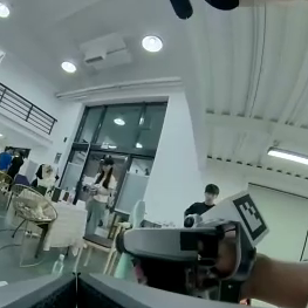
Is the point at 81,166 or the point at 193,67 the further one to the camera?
the point at 81,166

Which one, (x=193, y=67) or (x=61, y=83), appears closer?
(x=193, y=67)

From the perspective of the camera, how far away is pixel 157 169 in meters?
4.696

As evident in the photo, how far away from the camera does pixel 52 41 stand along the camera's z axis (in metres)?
4.618

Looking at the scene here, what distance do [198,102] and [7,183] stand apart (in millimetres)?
3650

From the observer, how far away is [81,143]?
594.1cm

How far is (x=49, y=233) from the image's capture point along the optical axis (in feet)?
4.560

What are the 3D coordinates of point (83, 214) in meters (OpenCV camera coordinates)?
(-0.776, 0.710, 1.865)

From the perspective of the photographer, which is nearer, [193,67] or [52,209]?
[52,209]

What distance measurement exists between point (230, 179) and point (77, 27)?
5474 millimetres

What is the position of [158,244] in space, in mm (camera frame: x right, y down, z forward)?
(10, 89, 171)

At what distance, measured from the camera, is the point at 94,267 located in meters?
1.729

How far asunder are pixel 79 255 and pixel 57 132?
572.8 centimetres

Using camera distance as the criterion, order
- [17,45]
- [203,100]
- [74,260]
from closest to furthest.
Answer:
[74,260] < [203,100] < [17,45]

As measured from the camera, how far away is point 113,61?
5291 millimetres

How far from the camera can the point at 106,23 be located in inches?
168.19

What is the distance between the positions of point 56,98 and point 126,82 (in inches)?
121.44

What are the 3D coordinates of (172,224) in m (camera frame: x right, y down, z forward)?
(0.494, 1.559, 4.045)

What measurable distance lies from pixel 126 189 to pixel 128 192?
0.131 m

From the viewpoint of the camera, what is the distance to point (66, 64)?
5168mm

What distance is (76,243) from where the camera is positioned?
1.742 metres

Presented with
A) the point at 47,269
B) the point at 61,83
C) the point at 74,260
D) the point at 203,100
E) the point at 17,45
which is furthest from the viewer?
the point at 61,83

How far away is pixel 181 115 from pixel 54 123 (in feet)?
15.372
